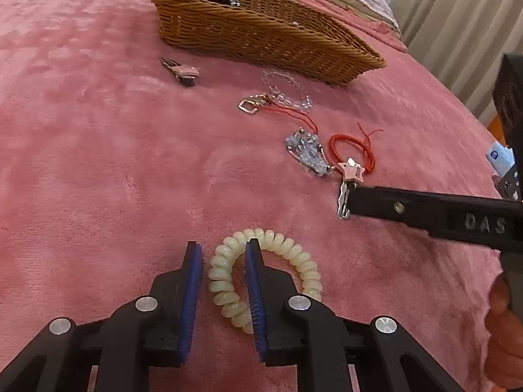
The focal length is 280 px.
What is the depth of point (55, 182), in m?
0.12
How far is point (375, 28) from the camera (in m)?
1.16
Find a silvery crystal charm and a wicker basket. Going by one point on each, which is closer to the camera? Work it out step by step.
Silvery crystal charm: pixel (303, 144), depth ≈ 20.8 cm
Wicker basket: pixel (272, 30), depth ≈ 24.2 cm
Comparison: 20.8 < 24.2
Closer: silvery crystal charm
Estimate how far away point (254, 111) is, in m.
0.22
